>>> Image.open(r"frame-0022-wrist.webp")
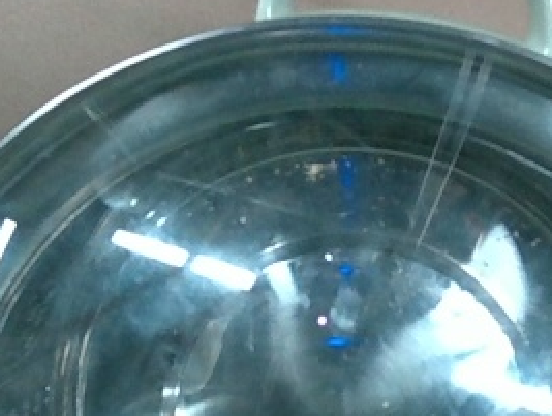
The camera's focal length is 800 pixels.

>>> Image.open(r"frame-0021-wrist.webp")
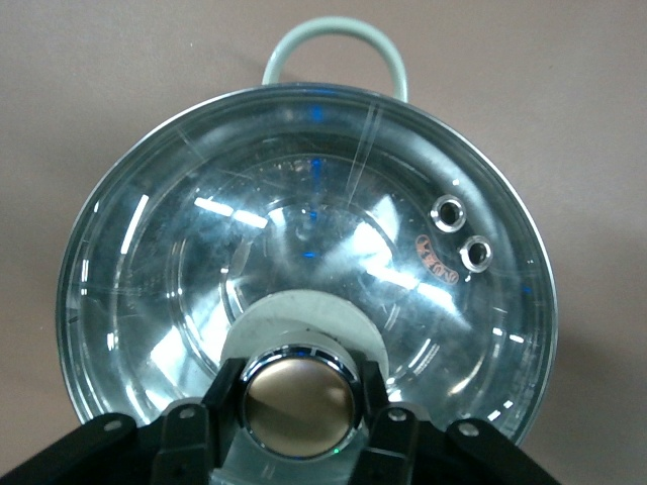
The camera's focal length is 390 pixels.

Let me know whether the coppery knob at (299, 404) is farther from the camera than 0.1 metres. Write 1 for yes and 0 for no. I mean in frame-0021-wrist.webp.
1
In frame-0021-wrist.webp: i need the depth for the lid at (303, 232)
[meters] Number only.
0.210
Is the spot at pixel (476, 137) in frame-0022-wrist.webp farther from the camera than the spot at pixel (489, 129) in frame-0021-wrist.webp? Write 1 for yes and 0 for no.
0
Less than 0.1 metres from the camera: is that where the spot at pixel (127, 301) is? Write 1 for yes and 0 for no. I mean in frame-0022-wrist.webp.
0
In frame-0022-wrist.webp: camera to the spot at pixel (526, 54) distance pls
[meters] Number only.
0.172
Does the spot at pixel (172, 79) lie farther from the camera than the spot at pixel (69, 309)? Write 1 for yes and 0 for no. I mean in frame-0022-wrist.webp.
0
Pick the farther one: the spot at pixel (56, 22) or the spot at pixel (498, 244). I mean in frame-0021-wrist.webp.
spot at pixel (56, 22)
